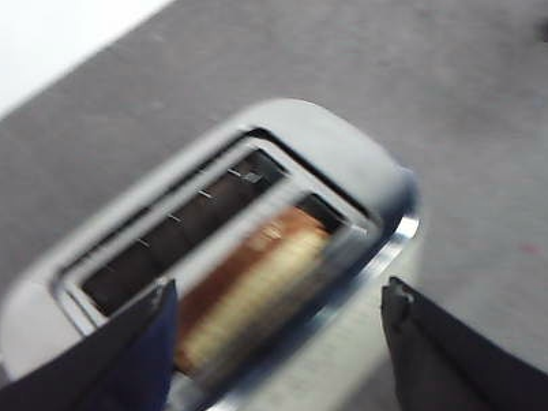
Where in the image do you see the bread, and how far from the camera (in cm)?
[251,288], 33.5 cm

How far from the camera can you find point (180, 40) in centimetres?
74.0

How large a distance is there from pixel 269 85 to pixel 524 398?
62.1 cm

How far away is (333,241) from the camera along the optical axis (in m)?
0.366

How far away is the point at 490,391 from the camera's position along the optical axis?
87 mm

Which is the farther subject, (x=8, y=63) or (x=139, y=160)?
(x=8, y=63)

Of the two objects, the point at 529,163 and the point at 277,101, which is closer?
the point at 277,101

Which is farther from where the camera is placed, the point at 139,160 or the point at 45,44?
the point at 45,44

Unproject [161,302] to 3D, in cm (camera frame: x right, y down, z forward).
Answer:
(-2.2, 1.9, 12.2)

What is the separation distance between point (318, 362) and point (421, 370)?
26.1 centimetres

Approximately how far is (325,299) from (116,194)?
13.58 inches

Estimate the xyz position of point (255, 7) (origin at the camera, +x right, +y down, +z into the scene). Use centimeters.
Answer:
(-2.3, -24.5, 75.4)

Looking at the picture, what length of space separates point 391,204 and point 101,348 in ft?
0.957

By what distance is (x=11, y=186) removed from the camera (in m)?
0.657

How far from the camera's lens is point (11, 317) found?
372 mm

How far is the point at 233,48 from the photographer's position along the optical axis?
721mm

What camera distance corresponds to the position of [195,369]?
1.093 ft

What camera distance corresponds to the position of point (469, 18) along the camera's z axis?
69.9cm

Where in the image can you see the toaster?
(374, 180)
